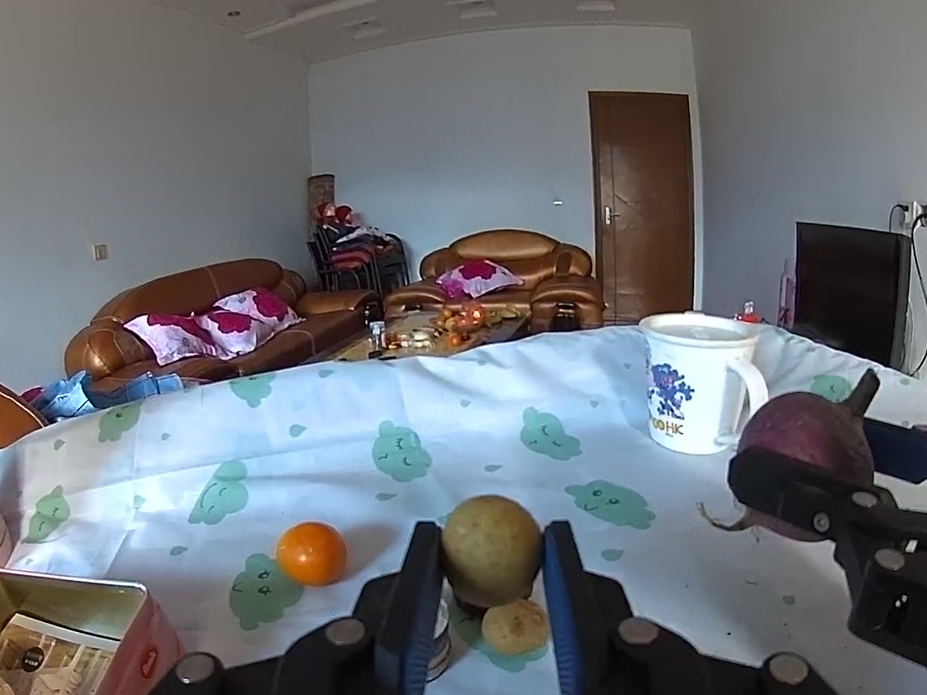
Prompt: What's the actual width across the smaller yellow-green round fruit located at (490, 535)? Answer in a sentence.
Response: It's about 0.9 inches across.

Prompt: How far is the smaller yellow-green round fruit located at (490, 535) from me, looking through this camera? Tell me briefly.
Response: Roughly 4.2 inches from the viewpoint.

